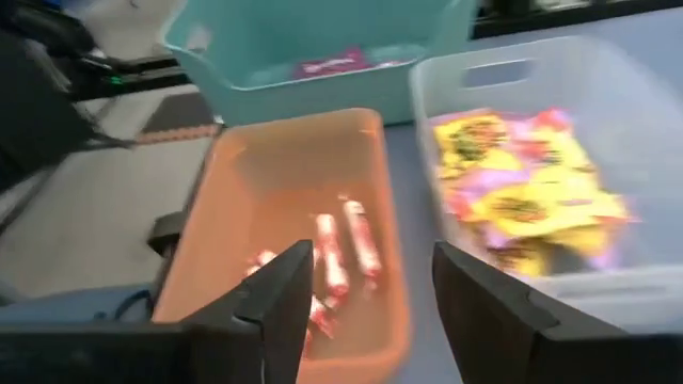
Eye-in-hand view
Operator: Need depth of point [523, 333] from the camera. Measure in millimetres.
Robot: About 61 millimetres.
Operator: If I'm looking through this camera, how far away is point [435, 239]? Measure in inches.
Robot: About 10.0 inches.
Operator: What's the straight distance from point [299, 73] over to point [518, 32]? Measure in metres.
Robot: About 0.277 metres.
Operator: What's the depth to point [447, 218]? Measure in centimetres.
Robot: About 21.1 centimetres.
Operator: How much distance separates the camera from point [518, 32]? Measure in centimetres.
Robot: About 42.6 centimetres.
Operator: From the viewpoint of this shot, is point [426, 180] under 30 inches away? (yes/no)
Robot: Yes.
